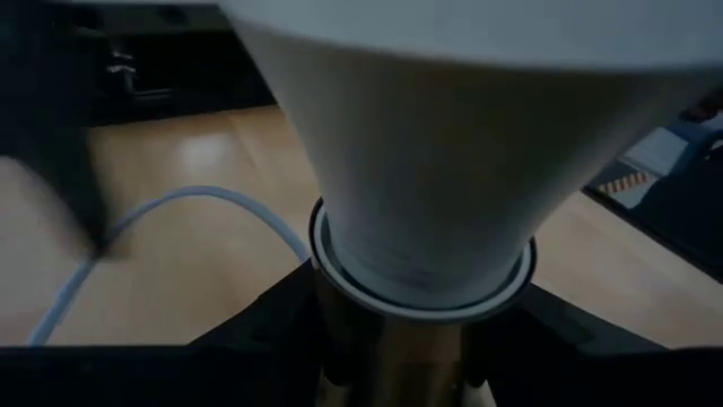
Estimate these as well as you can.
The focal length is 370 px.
Which is closer to the camera if you compare point (231, 135) and point (563, 179)? Reply in plain English. -> Point (563, 179) is closer.
Which of these two is further from the camera: point (89, 314), point (528, 18)? Reply in plain English. -> Point (89, 314) sits farther back.
Compute the depth of point (626, 240) in camera coordinates. Reply in plain English. -> 26.6 cm from the camera.
What's the distance to point (565, 230) from the camera position? Reply in plain English. -> 26.8 cm, roughly.
